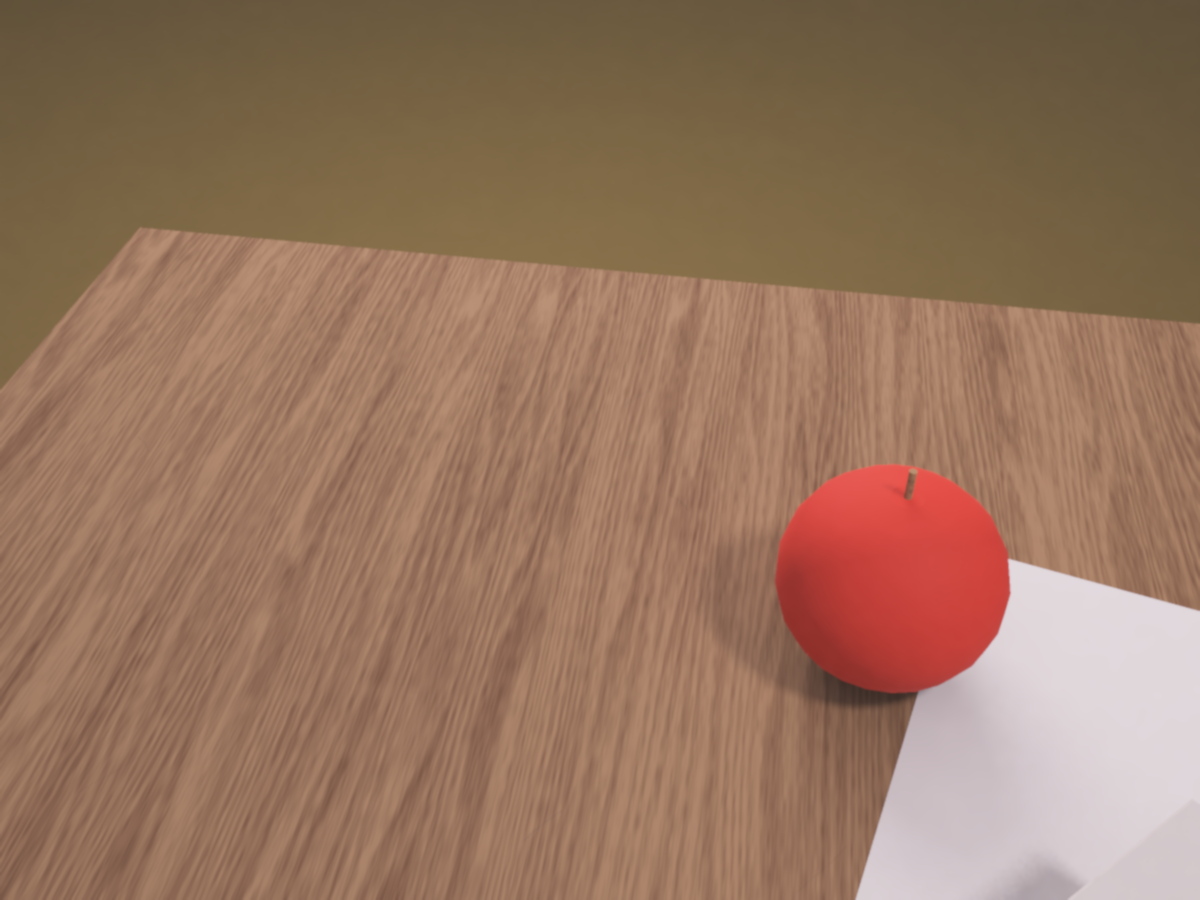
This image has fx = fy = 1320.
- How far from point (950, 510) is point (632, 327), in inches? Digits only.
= 8.8
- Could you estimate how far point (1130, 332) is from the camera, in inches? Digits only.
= 23.2
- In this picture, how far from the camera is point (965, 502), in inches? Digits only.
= 15.8
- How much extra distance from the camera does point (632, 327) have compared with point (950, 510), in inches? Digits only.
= 7.6
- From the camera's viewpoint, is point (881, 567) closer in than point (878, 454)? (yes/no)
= Yes.
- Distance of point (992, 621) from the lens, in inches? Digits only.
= 15.5
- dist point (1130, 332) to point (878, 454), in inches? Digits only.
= 6.1
